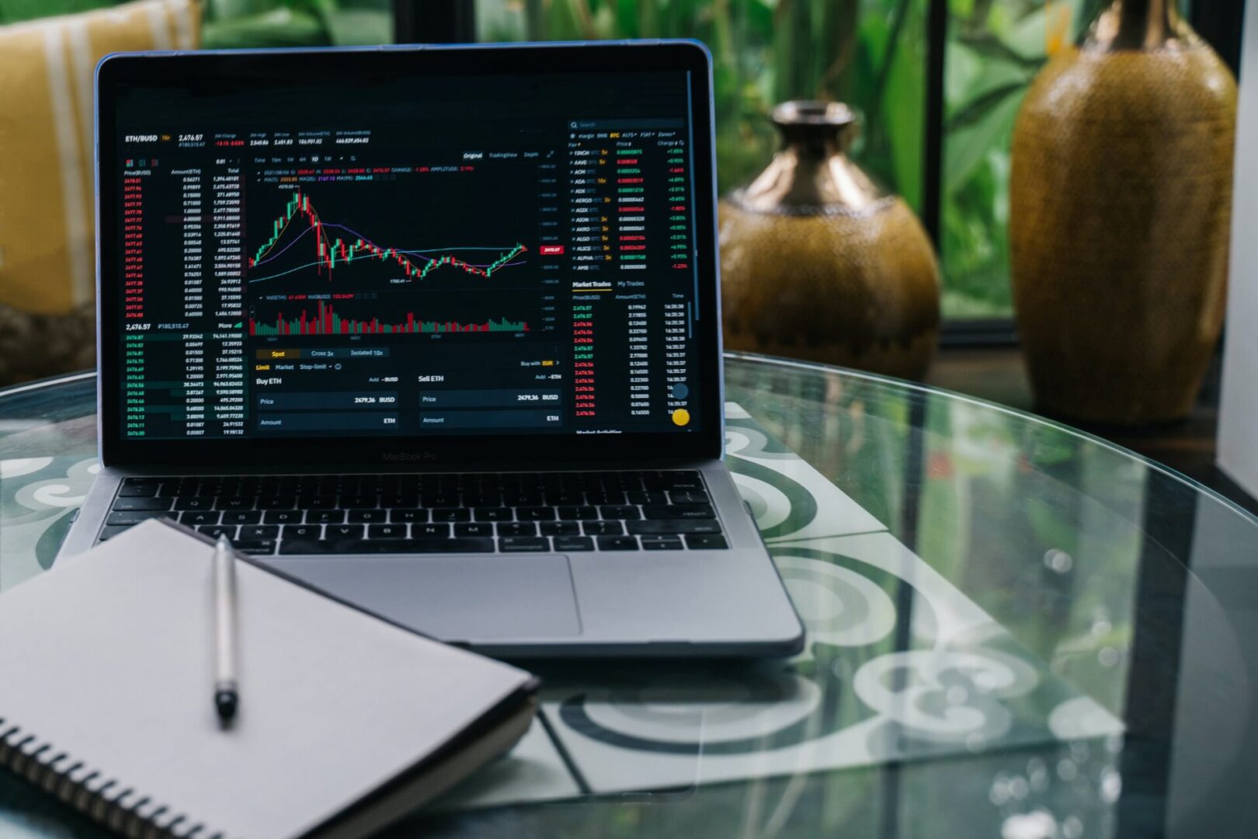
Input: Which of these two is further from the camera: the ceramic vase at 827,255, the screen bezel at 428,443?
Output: the ceramic vase
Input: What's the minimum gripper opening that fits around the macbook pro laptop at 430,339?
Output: 30 cm
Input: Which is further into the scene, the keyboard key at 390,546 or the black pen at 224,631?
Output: the keyboard key
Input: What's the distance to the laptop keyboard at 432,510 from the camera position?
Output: 94 cm
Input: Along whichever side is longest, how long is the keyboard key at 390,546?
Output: 9 cm
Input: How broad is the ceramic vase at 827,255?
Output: 24 cm
